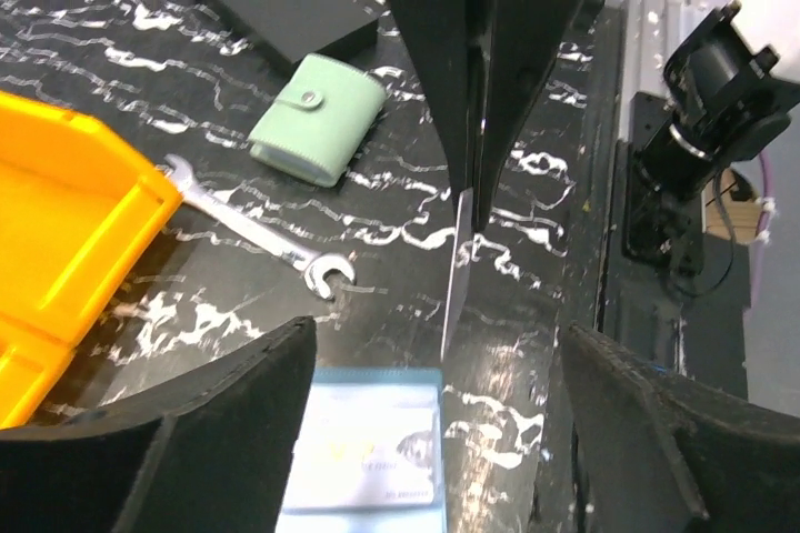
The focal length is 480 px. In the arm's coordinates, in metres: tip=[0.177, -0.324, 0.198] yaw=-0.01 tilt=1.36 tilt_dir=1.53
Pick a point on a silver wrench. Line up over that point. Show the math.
Silver wrench: at (310, 261)
Where the gripper would land: (395, 422)
Gap right in the image ≈ -0.066 m
Gap up in the image ≈ 0.114 m
Image right, in the arm's axes = (cos(yaw), sin(yaw)) = (cos(-0.01), sin(-0.01)) = (1.000, -0.010)
Image up, in the arm's axes = (-sin(yaw), cos(yaw)) = (0.010, 1.000)
Move = gap right × image right + gap up × image up = -0.066 × (1.000, -0.010) + 0.114 × (0.010, 1.000) = (-0.065, 0.115) m
Target = tip + move = (0.177, -0.324) + (-0.065, 0.115) = (0.112, -0.209) m
Length of the move = √((-0.065)² + 0.115²) = 0.132 m
Lined up before the move (within 0.02 m)? 0.132 ≥ 0.02, so no
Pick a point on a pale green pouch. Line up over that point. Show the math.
Pale green pouch: at (307, 133)
Where the gripper would land: (395, 422)
Gap right in the image ≈ -0.079 m
Gap up in the image ≈ 0.210 m
Image right, in the arm's axes = (cos(yaw), sin(yaw)) = (cos(-0.01), sin(-0.01)) = (1.000, -0.010)
Image up, in the arm's axes = (-sin(yaw), cos(yaw)) = (0.010, 1.000)
Move = gap right × image right + gap up × image up = -0.079 × (1.000, -0.010) + 0.210 × (0.010, 1.000) = (-0.077, 0.211) m
Target = tip + move = (0.177, -0.324) + (-0.077, 0.211) = (0.100, -0.113) m
Length of the move = √((-0.077)² + 0.211²) = 0.225 m
Lined up before the move (within 0.02 m)? 0.225 ≥ 0.02, so no
